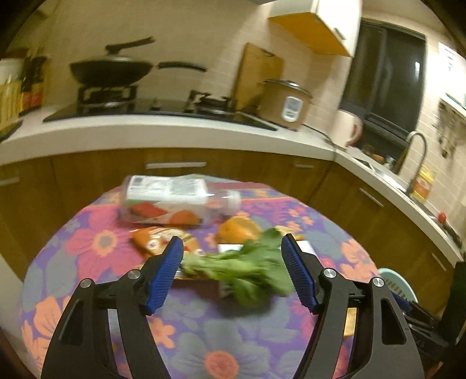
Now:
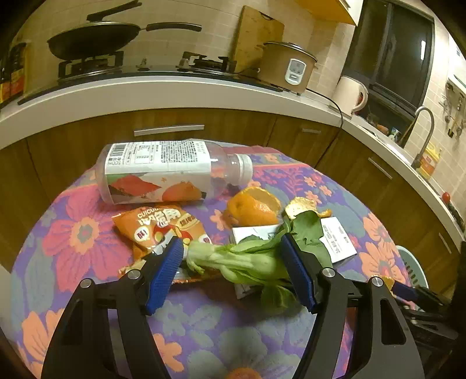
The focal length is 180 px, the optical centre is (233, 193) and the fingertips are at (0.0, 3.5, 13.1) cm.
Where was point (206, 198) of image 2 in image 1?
[202, 224]
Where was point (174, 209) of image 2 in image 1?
[178, 230]
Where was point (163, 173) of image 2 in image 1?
[171, 203]
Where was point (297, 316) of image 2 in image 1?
[269, 315]
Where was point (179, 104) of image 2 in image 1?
[184, 144]
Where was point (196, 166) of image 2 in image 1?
[195, 199]
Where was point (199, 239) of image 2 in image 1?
[194, 252]
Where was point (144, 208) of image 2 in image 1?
[155, 227]
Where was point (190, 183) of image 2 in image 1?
[190, 211]
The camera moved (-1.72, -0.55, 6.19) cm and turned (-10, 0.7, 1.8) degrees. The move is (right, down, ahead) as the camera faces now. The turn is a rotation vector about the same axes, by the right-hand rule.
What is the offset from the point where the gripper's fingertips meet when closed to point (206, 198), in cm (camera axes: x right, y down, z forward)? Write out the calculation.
Match in image 1: (202, 224)
Lens distortion: small
Without the rotation = (202, 224) rotated by (10, -0.7, -1.8) degrees = (201, 193)
Shift in x = 201 − 206 = -5 px, too small to triangulate
Estimated depth ≈ 21.3 cm
Right of the camera = (x − centre x) × depth ÷ focal length = (206 − 233) × 21.3 ÷ 180 = -3.2 cm
Down from the camera = (y − centre y) × depth ÷ focal length = (198 − 193) × 21.3 ÷ 180 = 0.6 cm
Offset = (right, down, depth) − fingertips = (-3.2, 0.6, 21.3) − (0.0, 3.5, 13.1) = (-3.2, -2.9, 8.2) cm
Between the fingers? no
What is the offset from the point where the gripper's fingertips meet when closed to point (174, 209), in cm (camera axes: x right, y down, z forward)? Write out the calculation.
Match in image 1: (178, 230)
Lens distortion: too large to triangulate
Estimated depth ≈ 17.7 cm
Right of the camera ≈ -6.1 cm
Down from the camera ≈ 1.7 cm
Offset = (right, down, depth) − fingertips = (-6.1, 1.7, 17.7) − (0.0, 3.5, 13.1) = (-6.1, -1.8, 4.6) cm
Between the fingers? no
